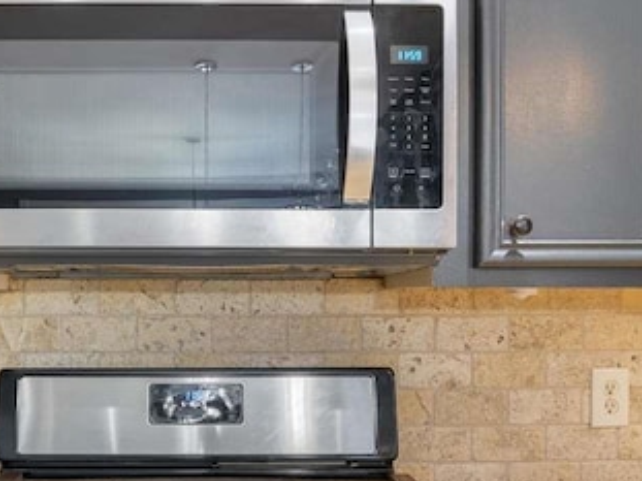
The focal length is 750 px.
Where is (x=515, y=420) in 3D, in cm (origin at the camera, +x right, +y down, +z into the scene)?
(40, 38, 164)

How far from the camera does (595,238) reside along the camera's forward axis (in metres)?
1.33

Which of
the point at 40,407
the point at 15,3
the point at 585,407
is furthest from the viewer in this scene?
the point at 585,407

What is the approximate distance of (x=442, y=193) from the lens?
1.21 m

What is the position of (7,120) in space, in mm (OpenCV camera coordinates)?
(-480, -185, 1108)

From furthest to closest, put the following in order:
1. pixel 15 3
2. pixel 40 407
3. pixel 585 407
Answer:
pixel 585 407 → pixel 40 407 → pixel 15 3

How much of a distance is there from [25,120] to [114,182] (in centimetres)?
16

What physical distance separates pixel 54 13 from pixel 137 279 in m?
0.58

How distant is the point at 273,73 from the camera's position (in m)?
1.18

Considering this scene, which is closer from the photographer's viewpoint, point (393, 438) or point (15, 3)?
point (15, 3)

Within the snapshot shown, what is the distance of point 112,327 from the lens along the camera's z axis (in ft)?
4.96

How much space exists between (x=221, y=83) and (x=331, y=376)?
608mm

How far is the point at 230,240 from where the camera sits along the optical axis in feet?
3.76

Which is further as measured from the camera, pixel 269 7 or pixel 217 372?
pixel 217 372

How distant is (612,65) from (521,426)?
0.74 m

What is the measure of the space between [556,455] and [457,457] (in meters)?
0.21

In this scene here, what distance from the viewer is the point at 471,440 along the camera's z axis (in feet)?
5.31

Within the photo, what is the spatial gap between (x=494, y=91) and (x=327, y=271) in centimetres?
45

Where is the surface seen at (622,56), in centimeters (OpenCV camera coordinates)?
(48, -30, 136)

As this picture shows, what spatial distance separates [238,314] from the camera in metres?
1.55

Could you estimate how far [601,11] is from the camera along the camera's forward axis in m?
1.35

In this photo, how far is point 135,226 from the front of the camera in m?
1.13
